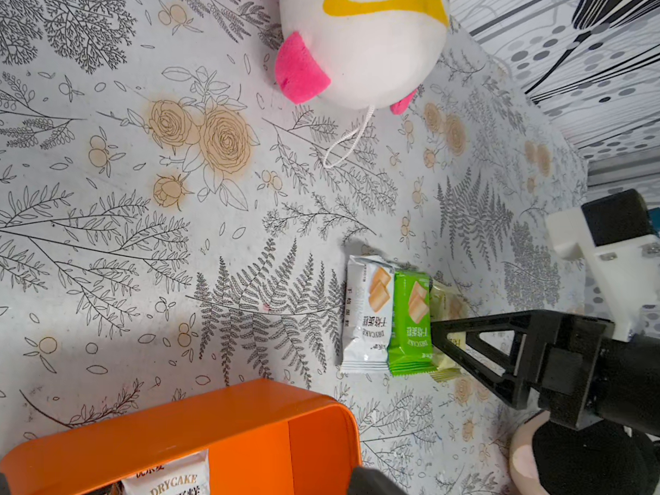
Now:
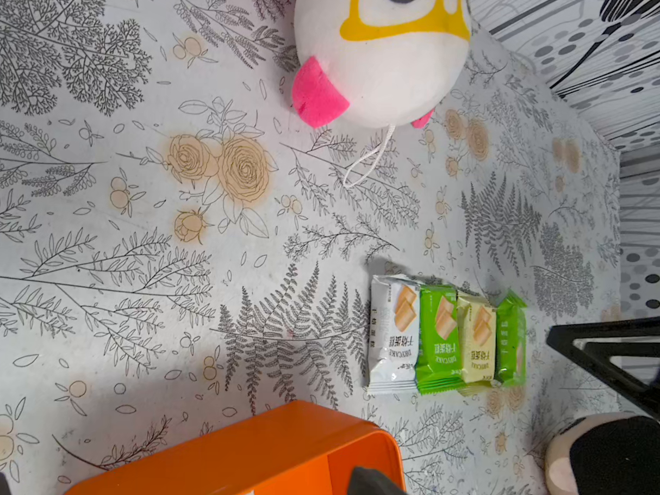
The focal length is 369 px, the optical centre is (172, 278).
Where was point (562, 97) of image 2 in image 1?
[536, 103]
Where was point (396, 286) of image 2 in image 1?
[371, 267]
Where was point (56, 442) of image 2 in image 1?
[23, 397]
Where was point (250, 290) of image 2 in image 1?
[228, 260]
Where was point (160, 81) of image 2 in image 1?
[144, 44]
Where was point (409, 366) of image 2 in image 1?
[382, 347]
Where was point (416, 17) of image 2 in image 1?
out of view
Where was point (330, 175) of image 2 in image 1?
[311, 155]
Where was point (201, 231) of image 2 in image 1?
[181, 198]
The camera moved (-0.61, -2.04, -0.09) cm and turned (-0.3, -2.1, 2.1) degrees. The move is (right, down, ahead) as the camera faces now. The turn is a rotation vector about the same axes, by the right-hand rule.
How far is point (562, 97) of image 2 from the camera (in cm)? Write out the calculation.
In image 1: (536, 103)
Lens distortion: small, but non-square pixels can throw off triangulation
Estimated depth ≈ 46.2 cm
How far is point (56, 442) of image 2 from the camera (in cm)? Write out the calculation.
In image 1: (23, 397)
Lens distortion: small, but non-square pixels can throw off triangulation
Estimated depth ≈ 18.3 cm
